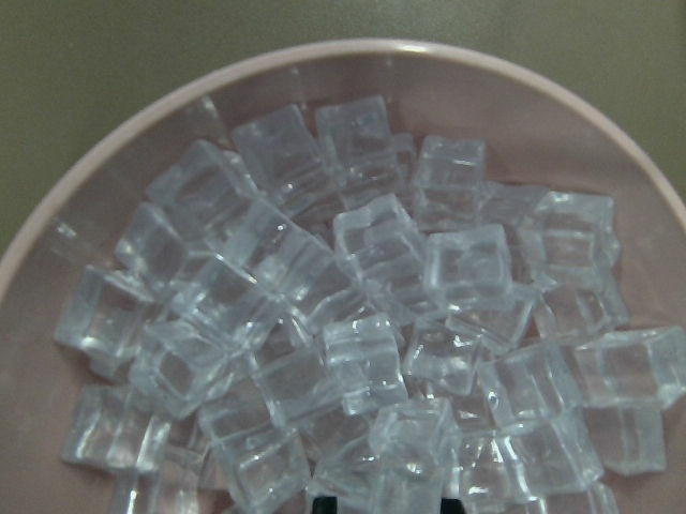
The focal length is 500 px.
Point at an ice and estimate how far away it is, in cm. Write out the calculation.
Location: (362, 359)
Endpoints: (358, 319), (376, 410)
Size in pixels = √((376 - 358)² + (410 - 319)²) = 93 px
Actual size ≈ 3.0 cm
Depth = focal length · actual size / size in pixels = 500 · 3.0 / 93 = 16.1 cm
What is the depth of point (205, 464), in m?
0.158
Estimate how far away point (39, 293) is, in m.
0.117
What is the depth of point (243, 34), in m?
0.204
